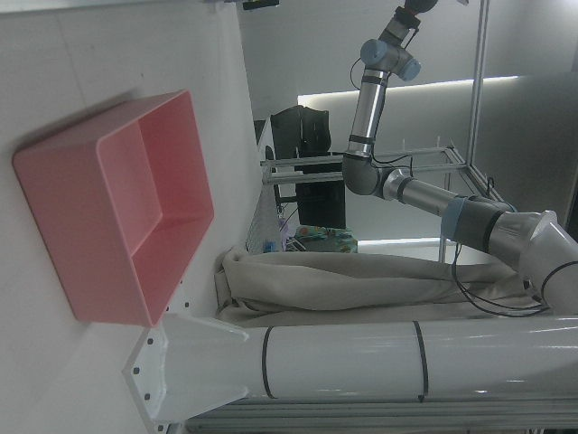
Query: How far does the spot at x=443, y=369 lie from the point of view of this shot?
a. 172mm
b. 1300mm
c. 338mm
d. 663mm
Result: d.
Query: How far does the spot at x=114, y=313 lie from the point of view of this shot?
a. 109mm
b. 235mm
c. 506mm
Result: c.
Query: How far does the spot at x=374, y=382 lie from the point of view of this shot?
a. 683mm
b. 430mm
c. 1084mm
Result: a.
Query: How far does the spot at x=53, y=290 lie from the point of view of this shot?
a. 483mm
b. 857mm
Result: a.
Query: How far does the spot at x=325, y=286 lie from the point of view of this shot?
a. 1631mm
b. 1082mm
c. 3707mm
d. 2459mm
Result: b.
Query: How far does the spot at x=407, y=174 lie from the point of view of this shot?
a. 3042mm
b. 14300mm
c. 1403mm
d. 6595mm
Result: c.
